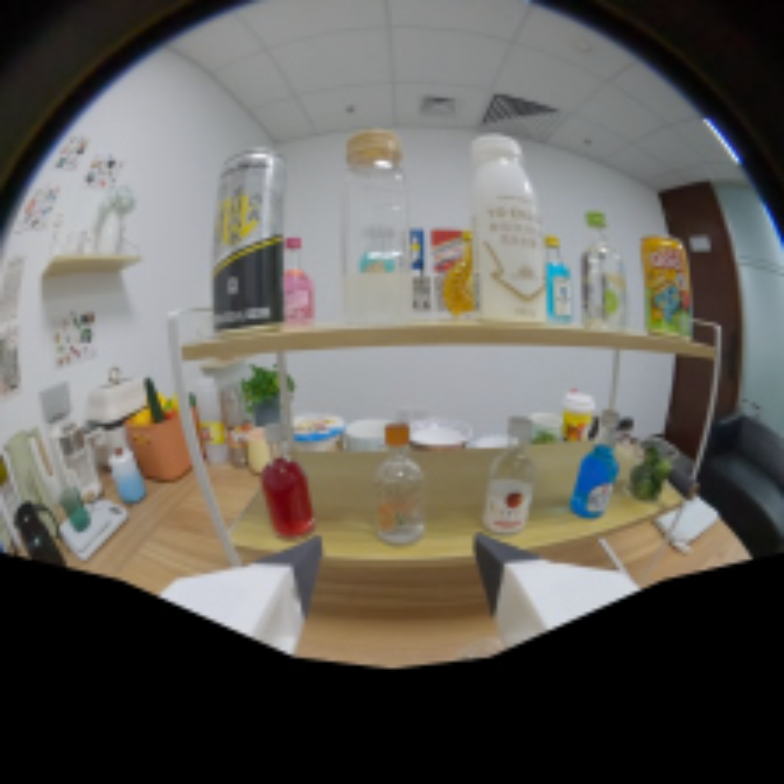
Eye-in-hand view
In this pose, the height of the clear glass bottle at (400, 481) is 9.5 cm.
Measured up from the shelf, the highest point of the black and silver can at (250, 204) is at 30.2 cm.
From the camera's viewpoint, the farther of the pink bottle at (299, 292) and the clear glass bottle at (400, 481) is the pink bottle.
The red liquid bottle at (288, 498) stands 9.2 cm high.
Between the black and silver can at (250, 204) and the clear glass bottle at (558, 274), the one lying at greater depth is the clear glass bottle.
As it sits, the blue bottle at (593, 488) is 7.0 cm tall.
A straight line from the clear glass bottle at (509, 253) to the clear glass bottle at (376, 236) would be 8.3 cm long.
